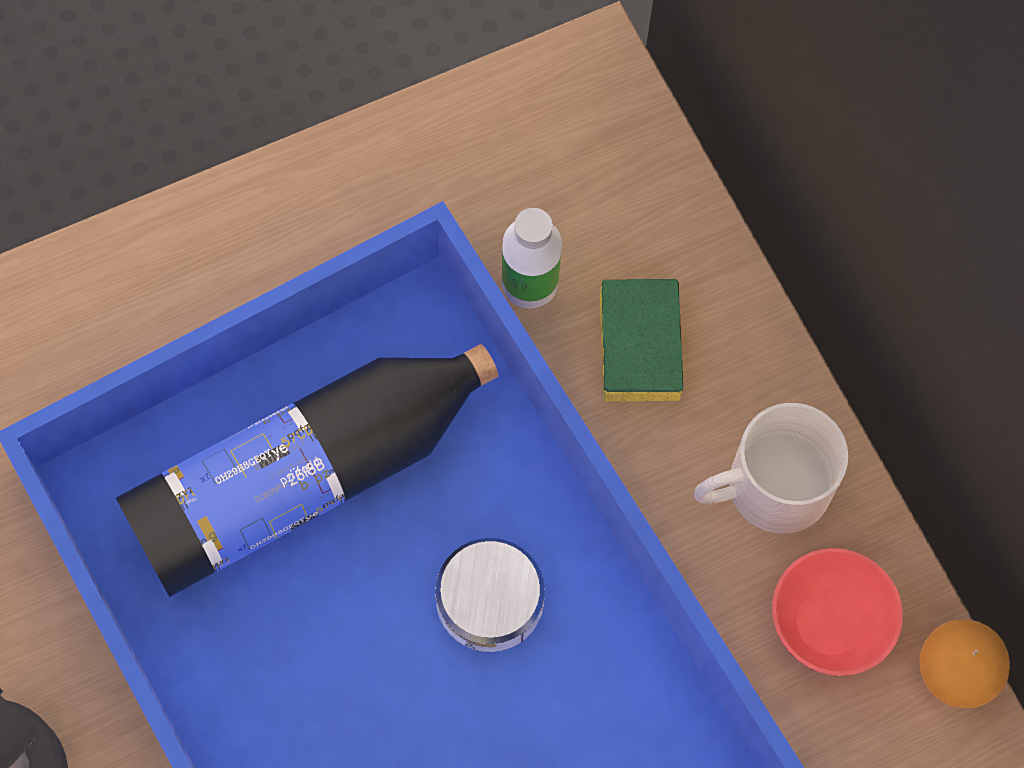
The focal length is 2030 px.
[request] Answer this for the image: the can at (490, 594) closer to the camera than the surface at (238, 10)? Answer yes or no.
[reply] Yes
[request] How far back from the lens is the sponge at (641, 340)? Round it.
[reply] About 1.7 meters
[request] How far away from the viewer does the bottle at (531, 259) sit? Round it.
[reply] About 1.6 meters
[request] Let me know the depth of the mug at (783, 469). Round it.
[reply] About 1.7 meters
